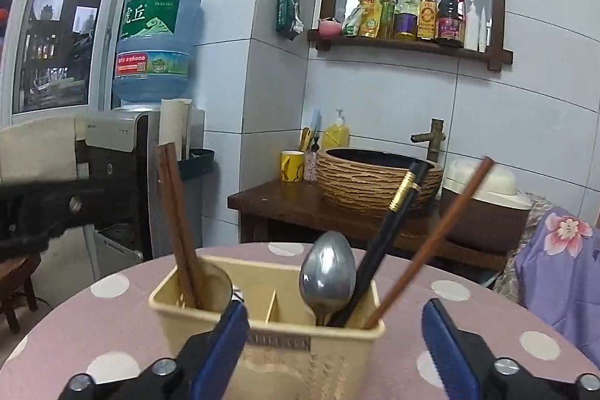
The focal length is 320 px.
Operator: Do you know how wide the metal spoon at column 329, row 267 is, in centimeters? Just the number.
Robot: 3.9
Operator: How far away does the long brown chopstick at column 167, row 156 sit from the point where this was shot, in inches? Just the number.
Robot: 7.5
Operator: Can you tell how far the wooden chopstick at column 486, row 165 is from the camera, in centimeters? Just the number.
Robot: 14.8
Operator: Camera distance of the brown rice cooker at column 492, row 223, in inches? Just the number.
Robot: 25.5
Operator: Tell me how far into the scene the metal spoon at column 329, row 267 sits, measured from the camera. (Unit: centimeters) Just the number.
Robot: 19.5
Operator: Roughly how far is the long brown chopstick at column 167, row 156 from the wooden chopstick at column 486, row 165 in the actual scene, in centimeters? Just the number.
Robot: 19.8
